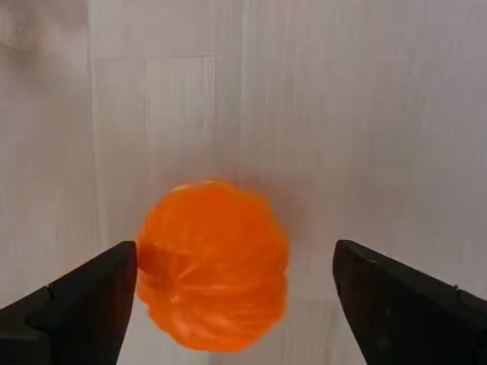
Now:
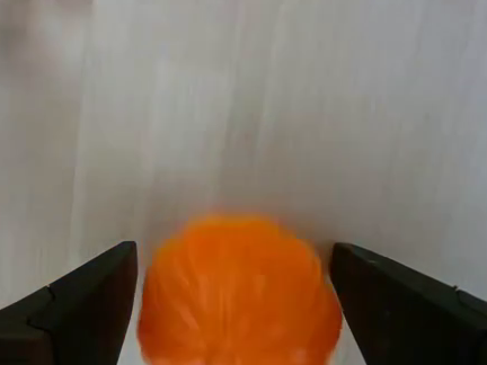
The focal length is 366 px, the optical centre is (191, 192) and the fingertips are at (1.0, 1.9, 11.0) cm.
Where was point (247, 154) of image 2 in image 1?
[234, 137]
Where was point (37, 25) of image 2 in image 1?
[45, 42]
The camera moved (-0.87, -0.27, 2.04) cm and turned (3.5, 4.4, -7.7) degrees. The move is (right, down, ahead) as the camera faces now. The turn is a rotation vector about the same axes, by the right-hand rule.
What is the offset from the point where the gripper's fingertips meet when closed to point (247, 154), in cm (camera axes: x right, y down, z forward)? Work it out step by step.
In image 1: (234, 137)
Lens distortion: small
Without the rotation = (234, 137) rotated by (-3.5, -4.4, 7.7) degrees = (211, 164)
Disparity in x = 211 - 247 = -36 px
Pixels from centre = 211 - 191 = 20 px
Depth = (focal length * move right - pixels from centre * move ahead) / disparity = (366 * (-0.87) - 20 * 2.04) / (-36) = (-318.42 - 40.8) / (-36) = -359.22 / (-36) = 10.0 cm
Right of the camera = (x - centre x) * depth / focal length = (247 - 191) * 10.0 / 366 = 1.5 cm
Down from the camera = (y - centre y) * depth / focal length = (154 - 192) * 10.0 / 366 = -1.0 cm
Offset = (right, down, depth) - fingertips = (1.5, -1.0, 10.0) - (1.0, 1.9, 11.0) = (0.5, -2.9, -1.0) cm
Between the fingers? no
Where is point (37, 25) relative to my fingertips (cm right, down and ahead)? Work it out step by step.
In image 1: (45, 42)
Lens distortion: small
Without the rotation = (45, 42) rotated by (-3.5, -4.4, 7.7) degrees = (36, 43)
Disparity in y = 43 - 25 = 18 px
Pixels from centre = 43 - 192 = -149 px
Depth = (focal length * move down - pixels from centre * move ahead) / disparity = (366 * (-0.27) - (-149) * 2.04) / 18 = (-98.82 - (-303.96)) / 18 = 205.14 / 18 = 11.4 cm
Right of the camera = (x - centre x) * depth / focal length = (37 - 191) * 11.4 / 366 = -4.8 cm
Down from the camera = (y - centre y) * depth / focal length = (25 - 192) * 11.4 / 366 = -5.2 cm
Offset = (right, down, depth) - fingertips = (-4.8, -5.2, 11.4) - (1.0, 1.9, 11.0) = (-5.8, -7.1, 0.4) cm
Between the fingers? no
